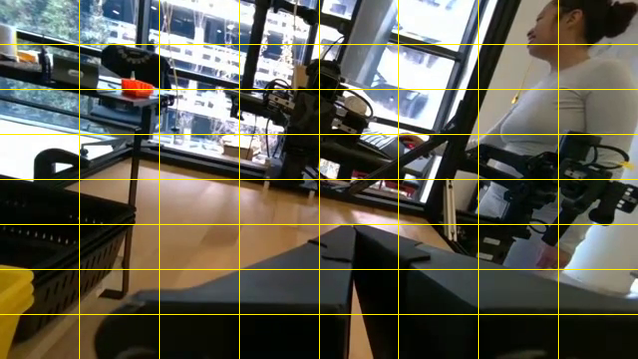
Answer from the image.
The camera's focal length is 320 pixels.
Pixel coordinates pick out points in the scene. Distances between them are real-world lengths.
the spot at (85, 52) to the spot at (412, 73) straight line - 275 centimeters
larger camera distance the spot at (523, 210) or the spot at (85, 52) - the spot at (85, 52)
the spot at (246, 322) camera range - 4 centimeters
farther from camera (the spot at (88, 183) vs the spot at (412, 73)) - the spot at (412, 73)
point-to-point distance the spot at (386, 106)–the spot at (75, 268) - 279 centimeters
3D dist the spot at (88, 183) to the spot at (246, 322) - 62 centimeters
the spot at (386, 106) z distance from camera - 283 centimeters
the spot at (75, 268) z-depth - 24 centimeters
